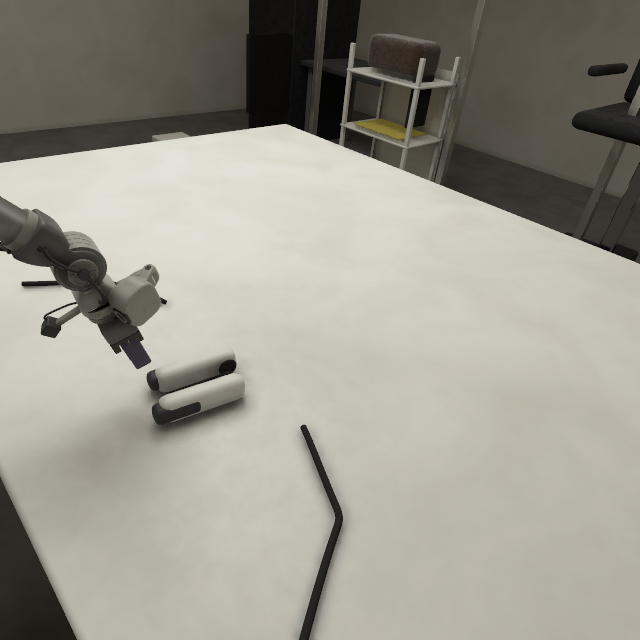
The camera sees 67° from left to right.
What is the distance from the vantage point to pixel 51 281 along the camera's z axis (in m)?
1.154

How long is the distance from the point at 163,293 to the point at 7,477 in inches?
21.42

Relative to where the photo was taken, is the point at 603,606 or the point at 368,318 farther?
the point at 368,318

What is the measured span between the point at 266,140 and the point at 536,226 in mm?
1283

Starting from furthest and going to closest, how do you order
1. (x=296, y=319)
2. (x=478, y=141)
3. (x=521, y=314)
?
(x=478, y=141) → (x=521, y=314) → (x=296, y=319)

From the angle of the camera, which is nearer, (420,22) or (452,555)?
(452,555)

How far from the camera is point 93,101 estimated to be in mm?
4601

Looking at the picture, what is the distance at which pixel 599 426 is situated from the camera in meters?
0.945

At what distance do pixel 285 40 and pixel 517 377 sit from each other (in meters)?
4.033

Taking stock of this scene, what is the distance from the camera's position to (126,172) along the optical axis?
1.793 meters

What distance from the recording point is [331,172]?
78.86 inches

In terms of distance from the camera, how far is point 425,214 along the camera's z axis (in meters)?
1.732

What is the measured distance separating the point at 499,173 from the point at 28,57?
170.65 inches

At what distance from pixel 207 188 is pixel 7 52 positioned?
358.1 centimetres

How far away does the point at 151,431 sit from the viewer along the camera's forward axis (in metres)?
0.835

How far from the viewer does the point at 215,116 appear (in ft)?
17.569

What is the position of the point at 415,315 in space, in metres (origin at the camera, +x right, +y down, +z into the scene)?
(0.239, -0.011, 1.201)

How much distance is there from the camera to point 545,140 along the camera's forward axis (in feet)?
15.335

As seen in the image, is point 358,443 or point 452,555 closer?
point 452,555

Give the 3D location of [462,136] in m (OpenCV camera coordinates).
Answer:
(1.571, -2.023, 5.284)

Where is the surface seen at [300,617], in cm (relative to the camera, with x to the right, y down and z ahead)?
(-2.5, 38.3, 61.7)

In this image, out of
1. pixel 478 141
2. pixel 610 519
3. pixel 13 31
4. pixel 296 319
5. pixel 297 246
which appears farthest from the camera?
pixel 478 141

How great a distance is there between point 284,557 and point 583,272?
4.166 feet
